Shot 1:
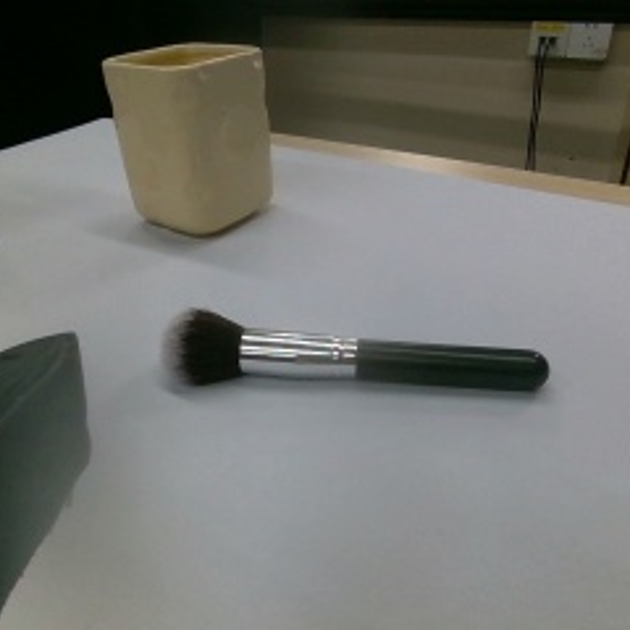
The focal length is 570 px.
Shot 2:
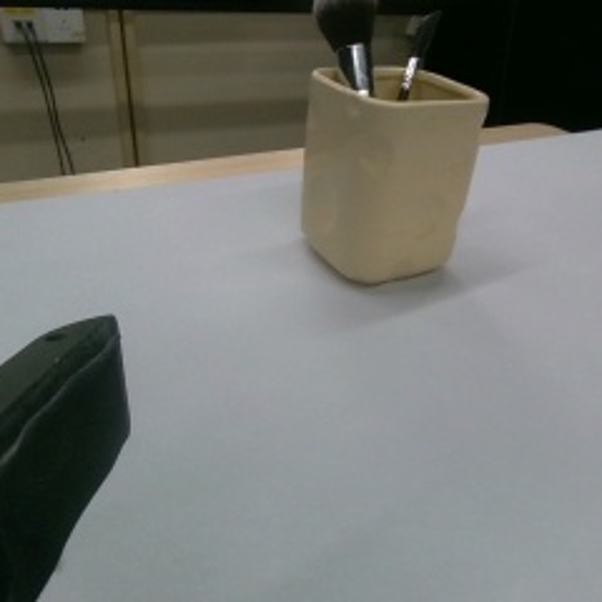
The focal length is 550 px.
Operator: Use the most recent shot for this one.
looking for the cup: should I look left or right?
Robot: Right.
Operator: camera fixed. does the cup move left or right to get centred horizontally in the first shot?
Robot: Right.
